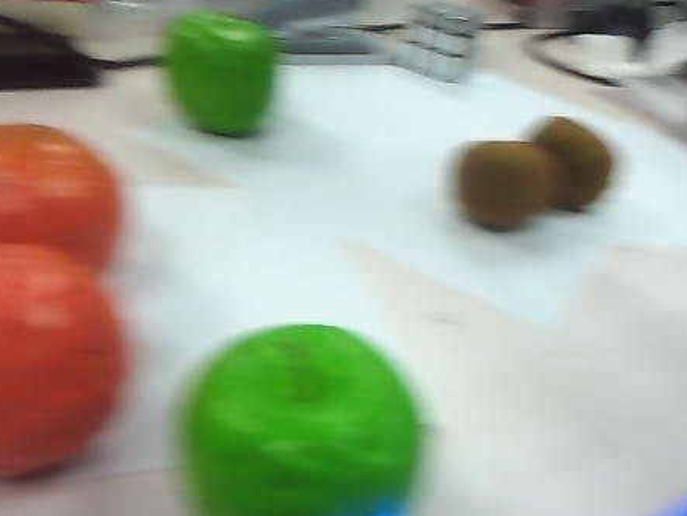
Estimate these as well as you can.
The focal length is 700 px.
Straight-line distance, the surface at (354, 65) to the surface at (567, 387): 17.0 inches.
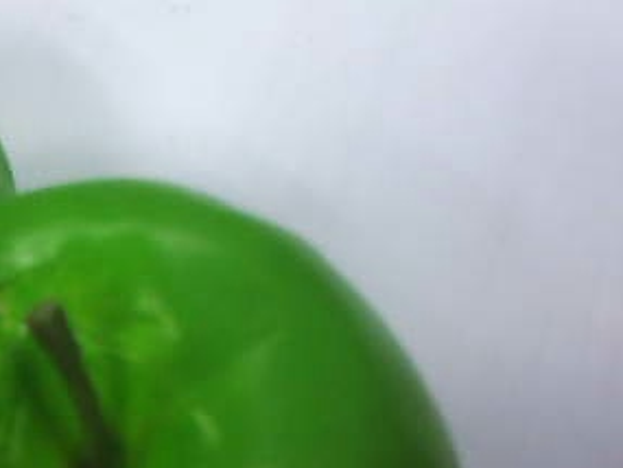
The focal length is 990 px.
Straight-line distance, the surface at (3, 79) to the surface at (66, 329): 5.8 inches.
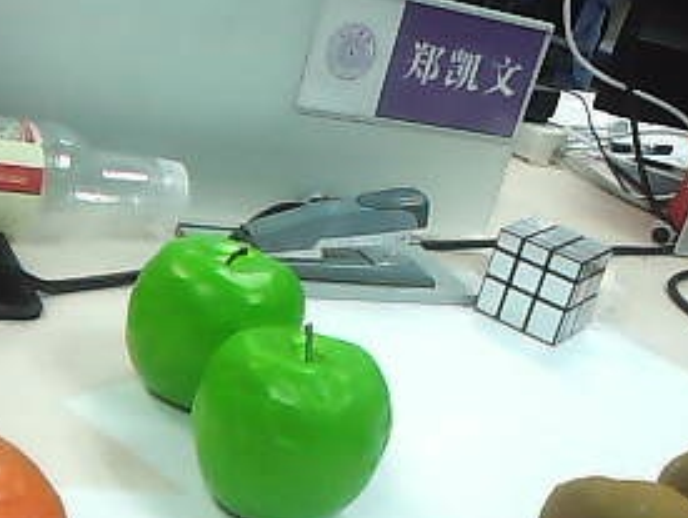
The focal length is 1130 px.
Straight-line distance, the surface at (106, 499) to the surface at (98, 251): 9.7 inches.
